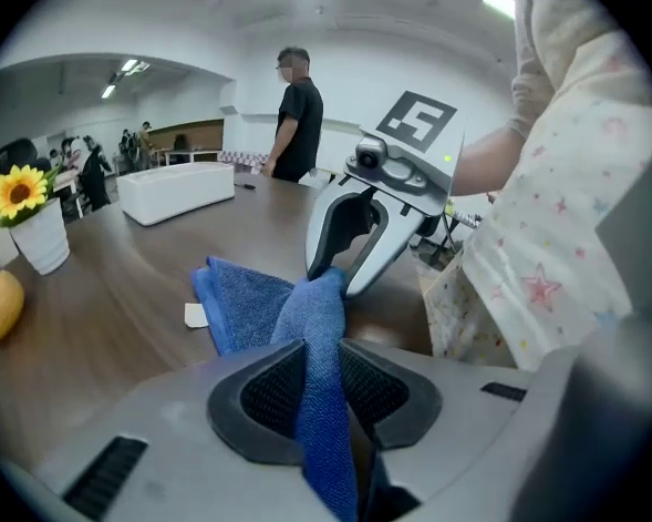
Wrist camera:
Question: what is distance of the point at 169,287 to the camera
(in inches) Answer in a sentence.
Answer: The point at 169,287 lies at roughly 5.7 inches from the camera.

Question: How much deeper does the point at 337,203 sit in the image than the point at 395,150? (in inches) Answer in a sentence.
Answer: The point at 337,203 sits deeper in the scene than the point at 395,150, by 1.4 inches.

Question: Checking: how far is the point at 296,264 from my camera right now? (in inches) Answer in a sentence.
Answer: Looking through the camera, the point at 296,264 is about 9.3 inches away.

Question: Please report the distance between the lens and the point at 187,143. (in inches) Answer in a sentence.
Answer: The point at 187,143 has a depth from the camera of 106.5 inches.

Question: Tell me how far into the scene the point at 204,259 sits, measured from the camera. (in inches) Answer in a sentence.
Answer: Seen from the camera, the point at 204,259 lies at a depth of 7.7 inches.

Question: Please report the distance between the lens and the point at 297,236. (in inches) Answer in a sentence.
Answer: Seen from the camera, the point at 297,236 lies at a depth of 12.0 inches.

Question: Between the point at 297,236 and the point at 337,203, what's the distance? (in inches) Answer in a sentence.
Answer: Measured point to point, the point at 297,236 and the point at 337,203 are 6.3 inches apart.

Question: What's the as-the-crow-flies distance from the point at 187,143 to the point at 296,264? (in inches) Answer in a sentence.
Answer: Measured in 3D, the distance from the point at 187,143 to the point at 296,264 is 192.3 inches.

